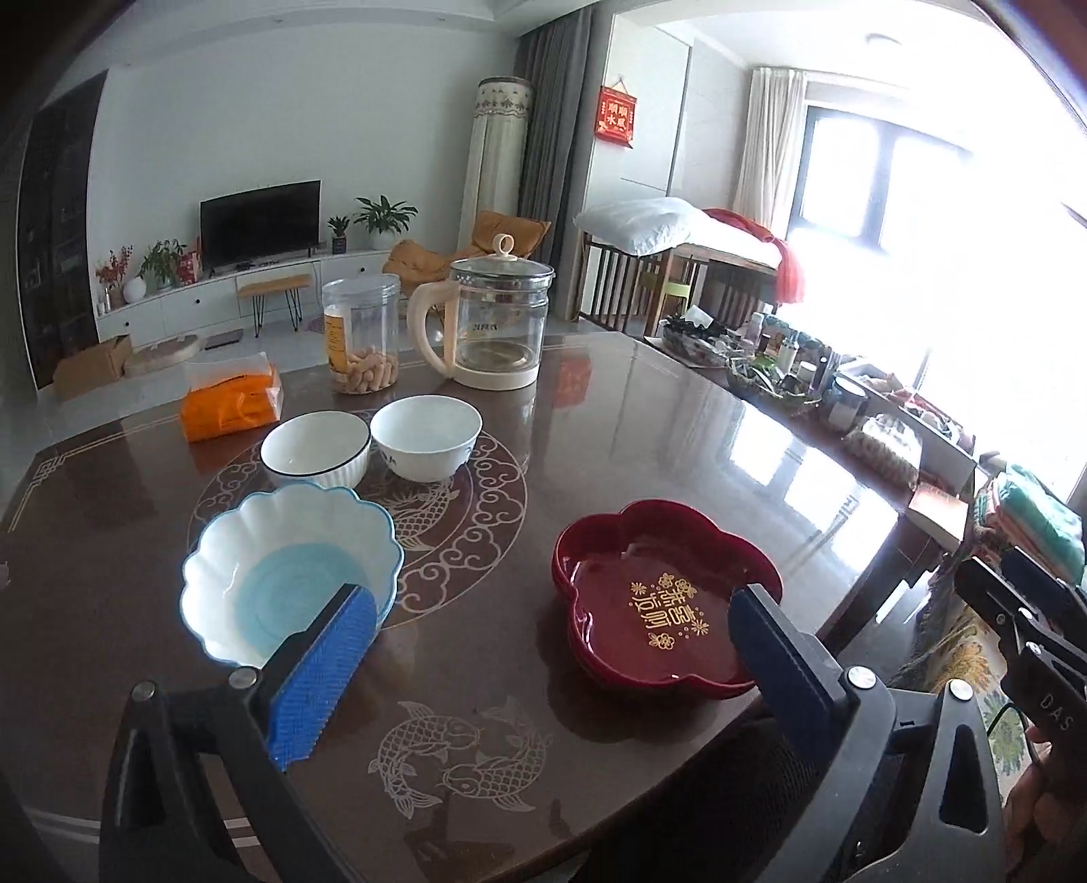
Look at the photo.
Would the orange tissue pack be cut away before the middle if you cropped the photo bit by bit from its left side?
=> yes
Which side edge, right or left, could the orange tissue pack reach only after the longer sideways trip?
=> right
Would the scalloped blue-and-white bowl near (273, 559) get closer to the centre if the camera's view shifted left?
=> yes
